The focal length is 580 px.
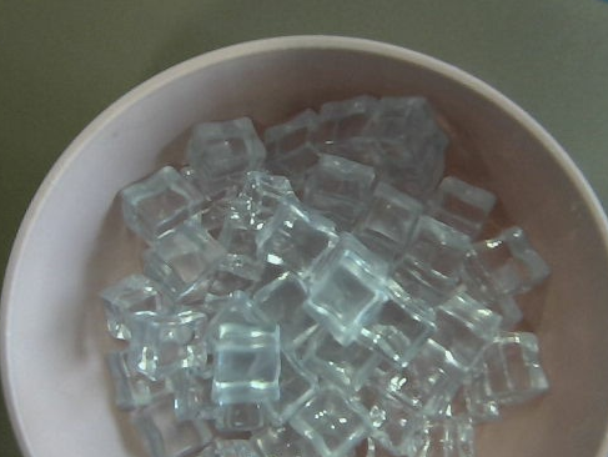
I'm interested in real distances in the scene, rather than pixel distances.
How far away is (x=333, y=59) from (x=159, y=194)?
0.091 metres

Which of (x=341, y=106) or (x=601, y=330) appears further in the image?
(x=341, y=106)

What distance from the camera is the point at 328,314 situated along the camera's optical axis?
19.6 cm

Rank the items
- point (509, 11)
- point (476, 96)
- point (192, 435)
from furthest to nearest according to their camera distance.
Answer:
point (509, 11) > point (192, 435) > point (476, 96)

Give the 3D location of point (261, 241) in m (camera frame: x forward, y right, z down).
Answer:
(0.219, -0.016, 0.005)

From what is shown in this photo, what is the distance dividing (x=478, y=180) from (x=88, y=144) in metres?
0.143

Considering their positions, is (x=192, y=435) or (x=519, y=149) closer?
(x=519, y=149)

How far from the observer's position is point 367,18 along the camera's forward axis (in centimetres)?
26.2

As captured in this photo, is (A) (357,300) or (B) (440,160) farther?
(B) (440,160)

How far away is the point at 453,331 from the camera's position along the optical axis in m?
0.218

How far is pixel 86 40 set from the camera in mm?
267

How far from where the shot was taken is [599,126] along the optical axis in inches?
10.49

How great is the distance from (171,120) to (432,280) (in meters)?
0.113

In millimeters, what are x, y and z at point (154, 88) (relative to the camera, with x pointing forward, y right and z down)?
(172, -45, -42)

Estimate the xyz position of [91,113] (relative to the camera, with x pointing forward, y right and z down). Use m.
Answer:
(0.271, -0.100, -0.055)

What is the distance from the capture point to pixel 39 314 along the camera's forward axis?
0.200 metres

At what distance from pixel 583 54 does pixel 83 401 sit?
0.855ft

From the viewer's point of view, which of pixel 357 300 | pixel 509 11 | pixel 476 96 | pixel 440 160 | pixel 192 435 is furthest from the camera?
pixel 509 11

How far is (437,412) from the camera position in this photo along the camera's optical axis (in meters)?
0.231

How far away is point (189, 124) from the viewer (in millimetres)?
216

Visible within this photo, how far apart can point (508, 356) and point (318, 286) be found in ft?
0.276

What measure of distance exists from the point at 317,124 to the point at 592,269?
0.110m

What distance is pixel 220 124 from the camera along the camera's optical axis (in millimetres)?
224
